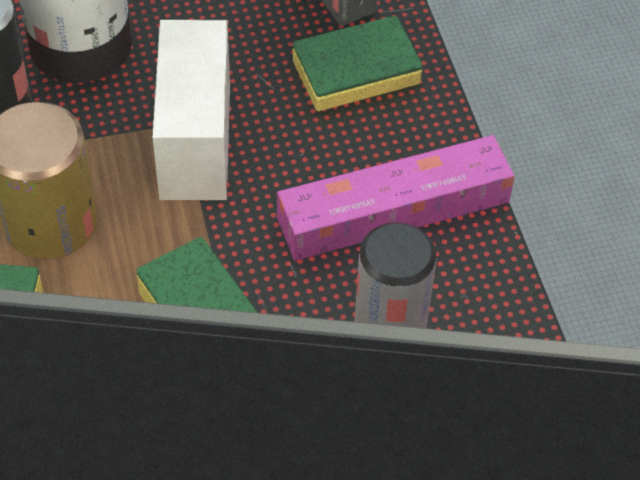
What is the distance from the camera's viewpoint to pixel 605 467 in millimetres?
734

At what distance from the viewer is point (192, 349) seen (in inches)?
26.85

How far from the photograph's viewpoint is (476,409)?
701 millimetres

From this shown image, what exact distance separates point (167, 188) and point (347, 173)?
0.472ft

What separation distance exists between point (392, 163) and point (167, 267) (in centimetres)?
19.9

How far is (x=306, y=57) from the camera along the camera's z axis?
4.333 feet

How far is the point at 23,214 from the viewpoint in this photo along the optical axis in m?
1.176

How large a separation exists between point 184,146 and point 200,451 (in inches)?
18.88

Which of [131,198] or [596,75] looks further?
[596,75]

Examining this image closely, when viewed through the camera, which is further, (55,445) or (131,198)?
(131,198)

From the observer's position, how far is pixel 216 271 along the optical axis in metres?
1.185

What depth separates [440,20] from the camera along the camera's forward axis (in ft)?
7.262

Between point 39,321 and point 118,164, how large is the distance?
61.7cm

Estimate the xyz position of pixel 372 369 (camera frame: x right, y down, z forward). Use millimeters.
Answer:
(23, 56, 681)

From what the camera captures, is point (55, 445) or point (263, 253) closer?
point (55, 445)

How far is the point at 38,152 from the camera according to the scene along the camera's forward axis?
114.9 cm

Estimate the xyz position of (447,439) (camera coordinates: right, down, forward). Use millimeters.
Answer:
(59, 92, 727)

